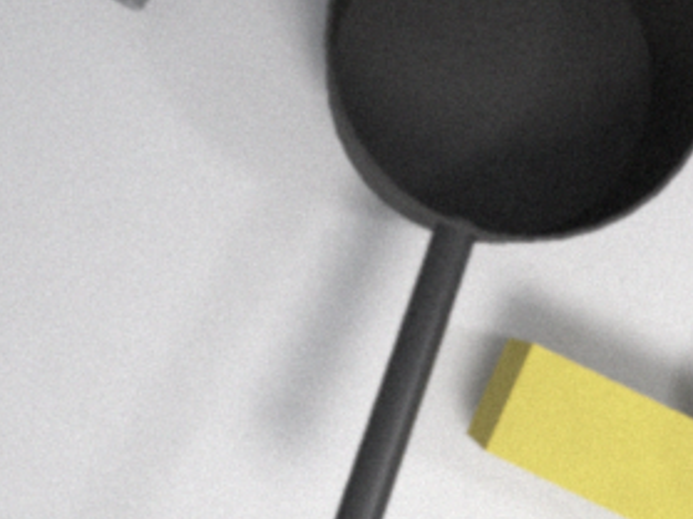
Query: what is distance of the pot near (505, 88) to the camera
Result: 71.9 centimeters
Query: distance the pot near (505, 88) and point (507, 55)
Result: 1.9 centimeters
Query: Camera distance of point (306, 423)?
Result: 71.6 centimeters
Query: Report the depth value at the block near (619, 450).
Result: 64.4 centimeters
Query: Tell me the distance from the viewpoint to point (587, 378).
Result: 64.4 centimeters
